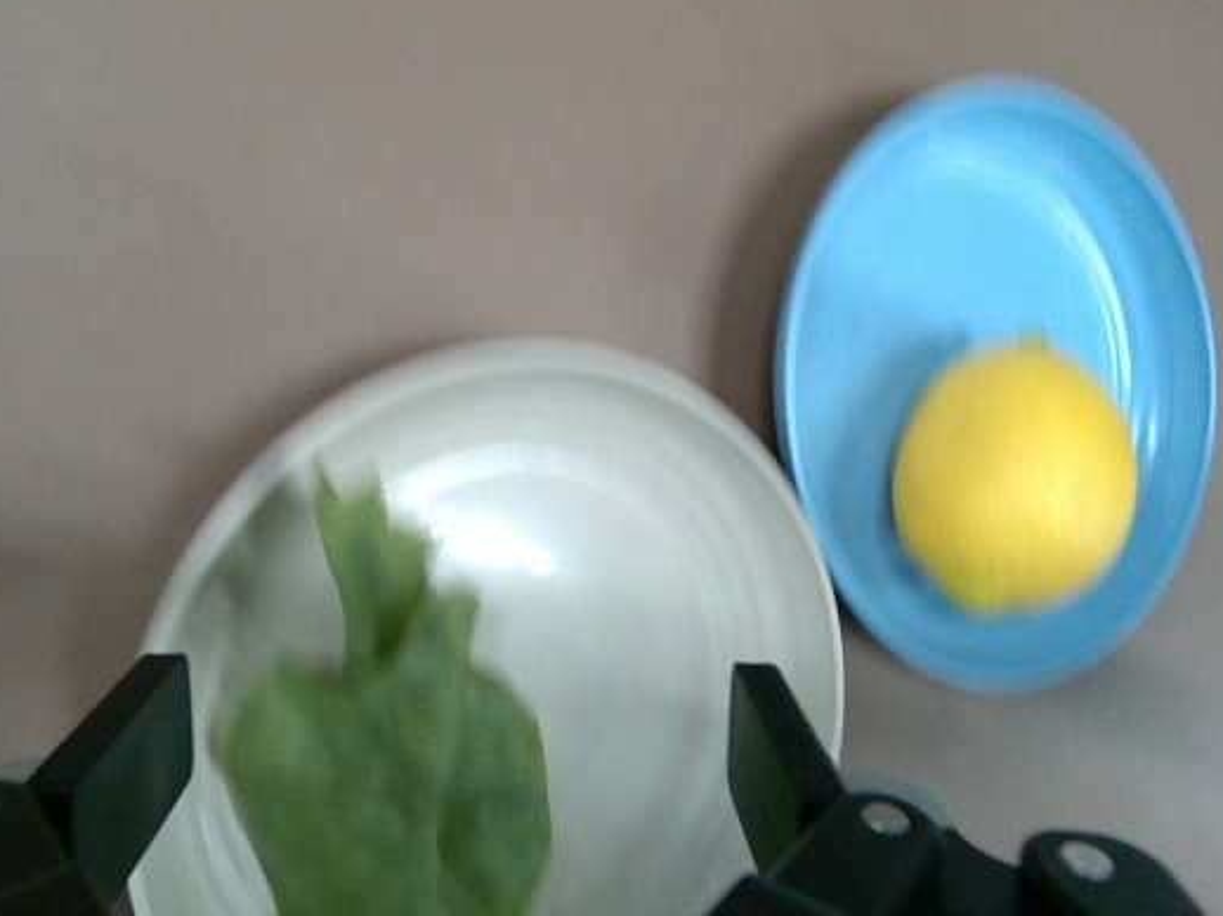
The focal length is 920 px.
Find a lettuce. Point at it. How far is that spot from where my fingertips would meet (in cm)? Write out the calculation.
Where the fingertips would meet: pixel (462, 705), depth ≈ 16.4 cm
Lettuce: pixel (393, 775), depth ≈ 16.9 cm
Ahead = object depth − fingertip depth = 16.9 − 16.4 = 0.5 cm
Right of the fingertips ≈ -1.3 cm
Down from the fingertips ≈ 1.5 cm
Distance = √(ahead² + right² + down²) = √(0.5² + (-1.3)² + 1.5²) = 2.0 cm
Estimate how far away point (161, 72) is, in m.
0.222
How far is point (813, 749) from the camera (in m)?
0.121
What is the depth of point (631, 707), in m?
0.256
